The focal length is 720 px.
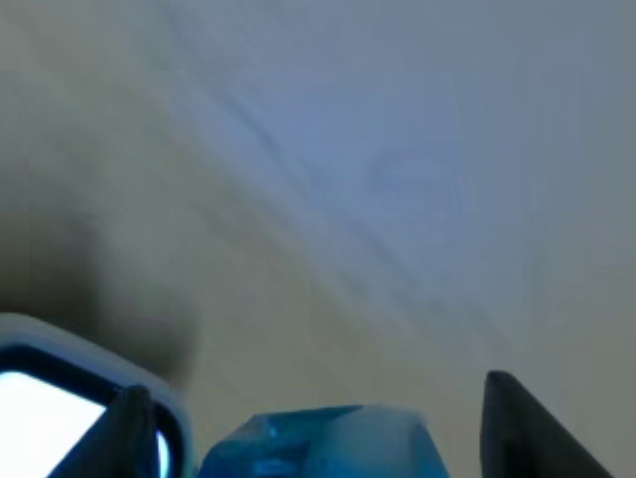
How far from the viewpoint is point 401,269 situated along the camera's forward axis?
238 mm

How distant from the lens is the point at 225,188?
211mm

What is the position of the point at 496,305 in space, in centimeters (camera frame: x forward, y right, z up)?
(25.2, 6.2, -2.3)

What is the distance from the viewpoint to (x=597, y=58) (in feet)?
0.591

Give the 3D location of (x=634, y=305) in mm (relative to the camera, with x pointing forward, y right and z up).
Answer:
(253, 110, -23)

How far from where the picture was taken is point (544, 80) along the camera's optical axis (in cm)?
18.5

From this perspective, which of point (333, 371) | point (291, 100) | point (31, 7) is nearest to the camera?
point (31, 7)

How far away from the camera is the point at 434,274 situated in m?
0.240

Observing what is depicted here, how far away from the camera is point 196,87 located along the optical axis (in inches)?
7.29

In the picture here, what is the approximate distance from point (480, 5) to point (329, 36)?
3.7 centimetres

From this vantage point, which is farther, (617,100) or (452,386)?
(452,386)

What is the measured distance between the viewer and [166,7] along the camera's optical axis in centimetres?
16.8

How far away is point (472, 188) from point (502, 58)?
45 mm

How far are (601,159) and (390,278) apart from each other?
76 millimetres

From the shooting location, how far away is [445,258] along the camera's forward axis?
23.4 cm

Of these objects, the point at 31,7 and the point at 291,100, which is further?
the point at 291,100

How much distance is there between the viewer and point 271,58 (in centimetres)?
17.9

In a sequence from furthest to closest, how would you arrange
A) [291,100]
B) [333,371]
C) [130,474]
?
1. [333,371]
2. [291,100]
3. [130,474]

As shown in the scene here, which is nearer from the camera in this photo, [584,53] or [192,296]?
[584,53]

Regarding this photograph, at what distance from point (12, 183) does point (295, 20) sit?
100mm

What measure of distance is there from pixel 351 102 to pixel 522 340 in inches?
4.95

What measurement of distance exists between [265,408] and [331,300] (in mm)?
74

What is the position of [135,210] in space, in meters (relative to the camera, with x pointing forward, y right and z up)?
(0.217, -0.056, 0.009)
